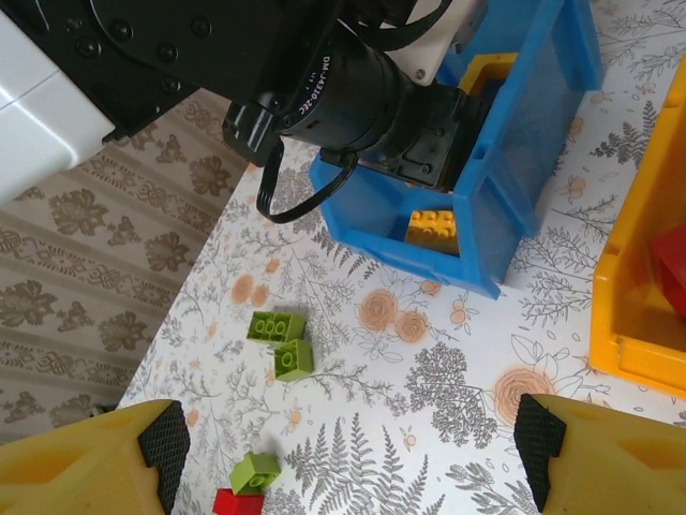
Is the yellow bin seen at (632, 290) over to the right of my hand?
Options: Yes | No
Yes
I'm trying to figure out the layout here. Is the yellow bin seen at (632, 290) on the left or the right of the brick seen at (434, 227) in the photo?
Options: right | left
right
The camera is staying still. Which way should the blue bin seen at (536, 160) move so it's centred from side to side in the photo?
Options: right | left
left
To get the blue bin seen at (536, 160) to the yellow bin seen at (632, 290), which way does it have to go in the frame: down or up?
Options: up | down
down
